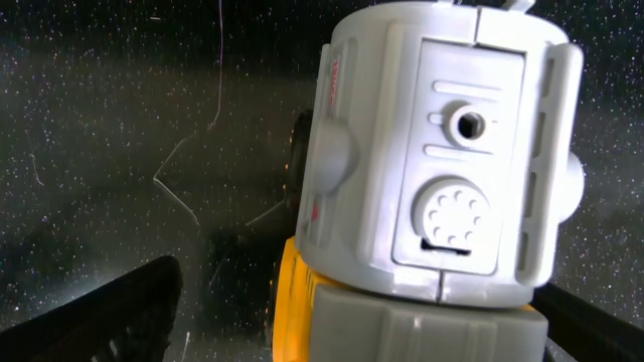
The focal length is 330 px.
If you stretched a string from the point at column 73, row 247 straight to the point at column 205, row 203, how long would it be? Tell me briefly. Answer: Just about 1.9 inches.
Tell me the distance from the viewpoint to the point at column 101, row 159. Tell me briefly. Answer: Maybe 4.5 inches.
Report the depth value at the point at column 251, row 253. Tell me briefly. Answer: Its depth is about 4.6 inches.
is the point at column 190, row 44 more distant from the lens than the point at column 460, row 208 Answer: yes
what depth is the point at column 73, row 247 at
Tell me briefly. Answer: I'd say 4.5 inches.
